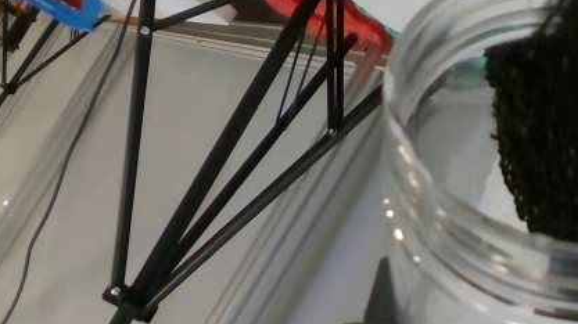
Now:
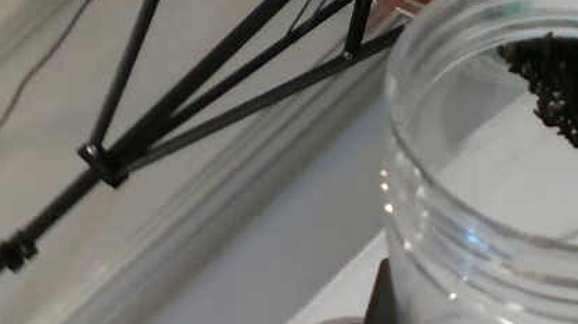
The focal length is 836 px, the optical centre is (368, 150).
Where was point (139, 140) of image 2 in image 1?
[160, 267]
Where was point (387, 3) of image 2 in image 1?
[366, 64]
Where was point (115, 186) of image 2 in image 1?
[148, 321]
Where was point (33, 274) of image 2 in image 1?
out of view
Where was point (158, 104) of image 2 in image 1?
[168, 229]
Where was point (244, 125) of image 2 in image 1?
[262, 220]
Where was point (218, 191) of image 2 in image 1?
[252, 293]
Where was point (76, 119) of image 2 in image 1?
[111, 251]
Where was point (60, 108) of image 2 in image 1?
[94, 244]
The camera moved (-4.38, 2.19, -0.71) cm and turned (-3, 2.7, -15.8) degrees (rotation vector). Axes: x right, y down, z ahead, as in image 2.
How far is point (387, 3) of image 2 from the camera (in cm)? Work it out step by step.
Same point in image 1: (366, 64)
Lens distortion: small
With the camera's turn undone = (366, 64) rotated by (3, -2.7, 15.8) degrees = (357, 17)
Disparity in x = 357 − 387 = -30 px
Pixels from centre = 357 − 368 = -11 px
Depth = (focal length × move right − pixels from centre × move ahead) ÷ disparity = (836 × (-4.38) − (-11) × (-0.71)) ÷ (-30) = (-3661.68 − 7.81) ÷ (-30) = -3669.49 ÷ (-30) = 122.3 cm
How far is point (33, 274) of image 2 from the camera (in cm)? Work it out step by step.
Same point in image 1: out of view, so can't triangulate
Depth by eye ≈ 144.4 cm
